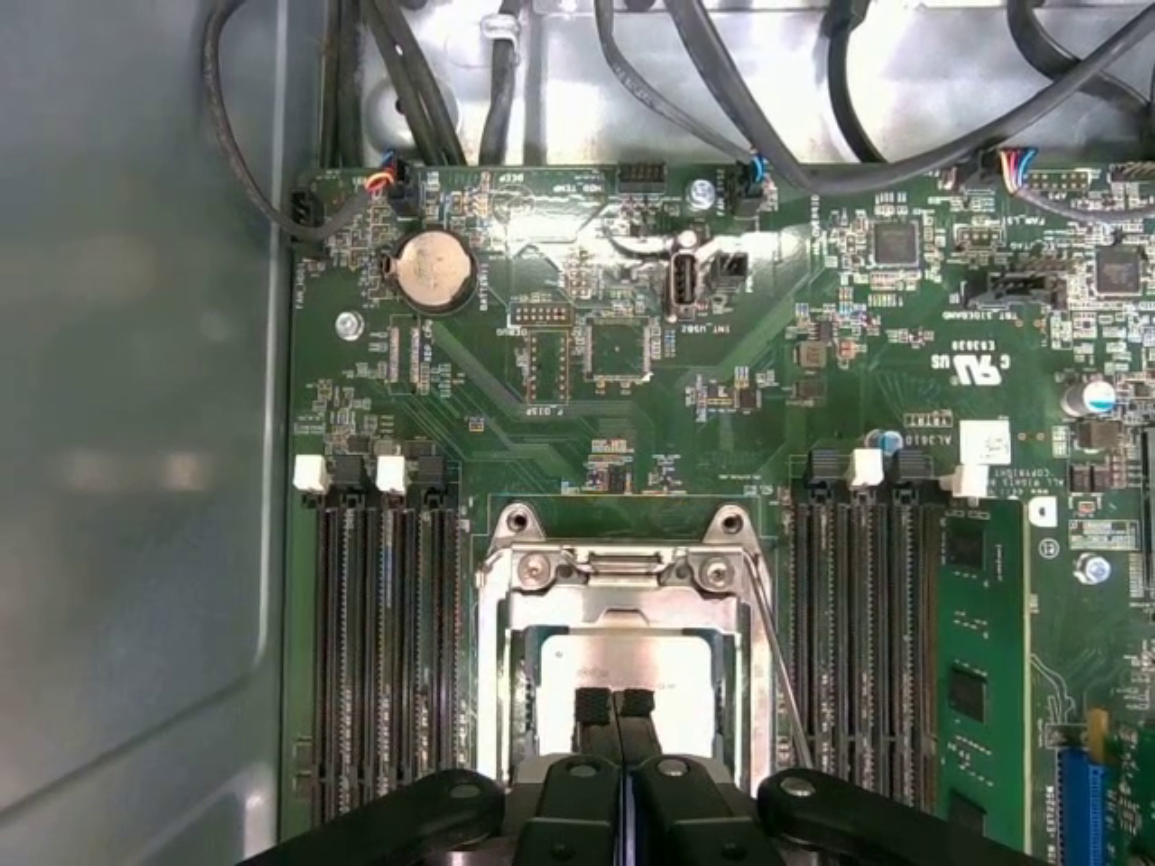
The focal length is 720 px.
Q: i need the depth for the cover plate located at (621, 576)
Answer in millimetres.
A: 181 millimetres
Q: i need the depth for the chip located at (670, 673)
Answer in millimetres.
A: 177 millimetres
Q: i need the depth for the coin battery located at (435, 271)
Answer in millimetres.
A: 187 millimetres
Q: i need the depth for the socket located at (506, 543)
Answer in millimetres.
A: 187 millimetres
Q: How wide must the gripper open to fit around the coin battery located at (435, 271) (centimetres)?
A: 2.0 centimetres
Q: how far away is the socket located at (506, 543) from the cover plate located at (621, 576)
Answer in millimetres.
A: 31 millimetres
